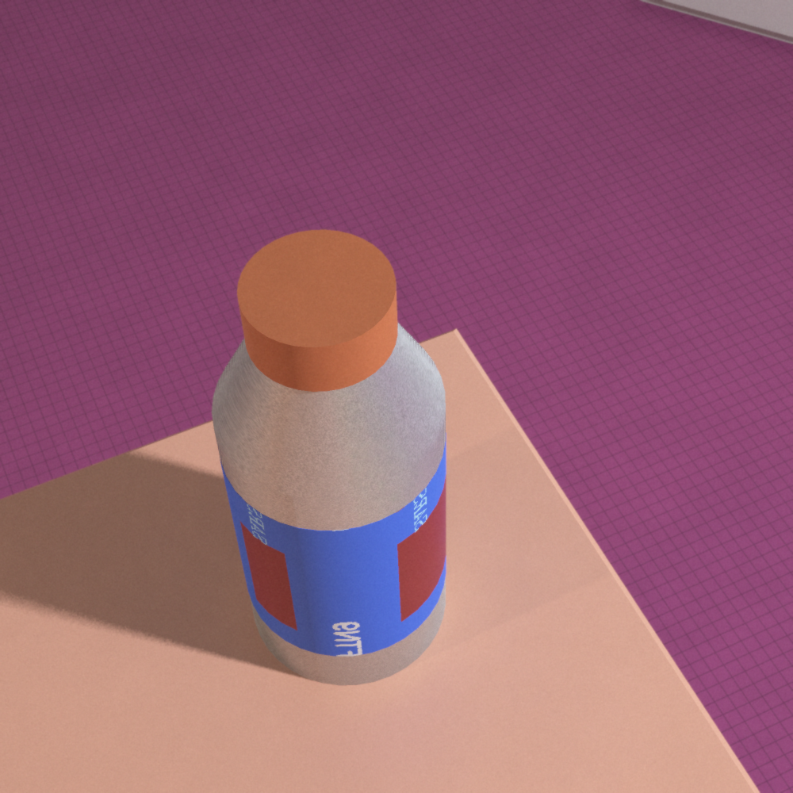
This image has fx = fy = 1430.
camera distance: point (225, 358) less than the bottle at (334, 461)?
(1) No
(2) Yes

1

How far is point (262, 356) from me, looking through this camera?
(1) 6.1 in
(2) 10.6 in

2

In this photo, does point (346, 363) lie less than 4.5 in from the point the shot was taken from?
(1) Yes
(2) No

2

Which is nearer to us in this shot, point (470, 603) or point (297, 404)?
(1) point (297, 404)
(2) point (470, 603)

1

